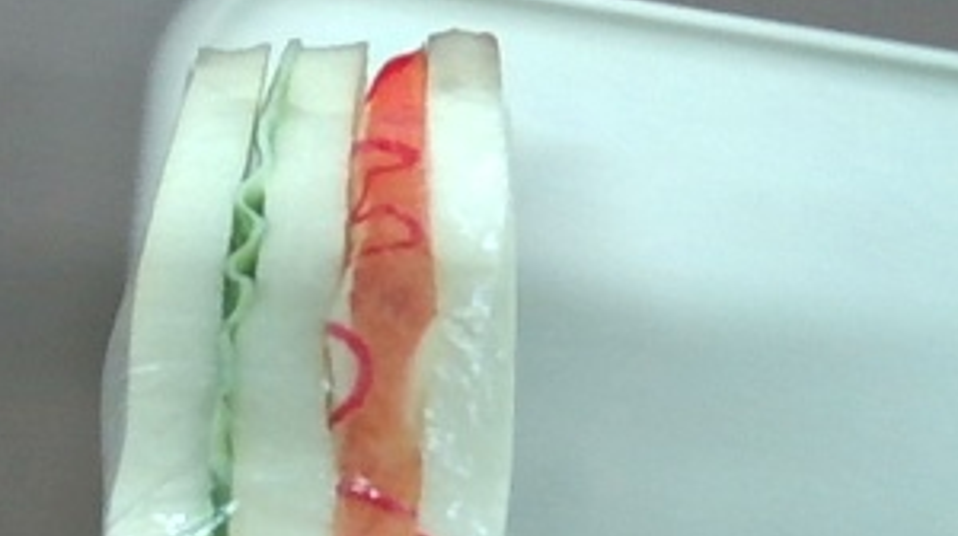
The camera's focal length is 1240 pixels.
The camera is 0.283 meters above the work surface.
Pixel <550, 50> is 0.000 meters above the work surface.
